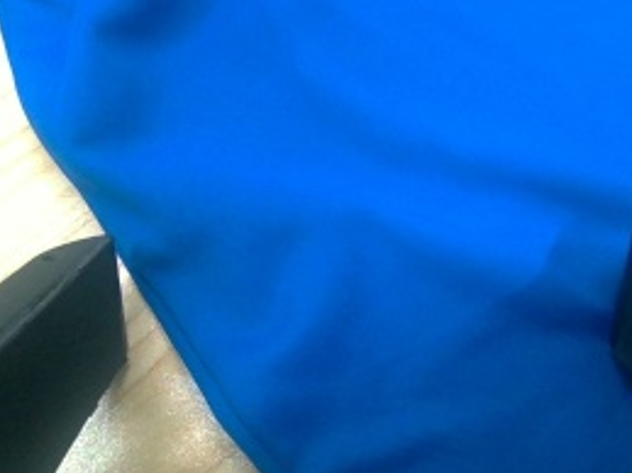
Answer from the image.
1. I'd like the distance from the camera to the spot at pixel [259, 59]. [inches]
about 4.2 in
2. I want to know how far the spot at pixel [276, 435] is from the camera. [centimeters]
about 8.4 cm
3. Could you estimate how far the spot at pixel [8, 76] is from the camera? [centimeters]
about 11.7 cm
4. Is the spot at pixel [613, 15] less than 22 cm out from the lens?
yep
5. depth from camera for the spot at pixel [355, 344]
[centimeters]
about 8.8 cm
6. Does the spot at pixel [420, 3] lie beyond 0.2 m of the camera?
nope
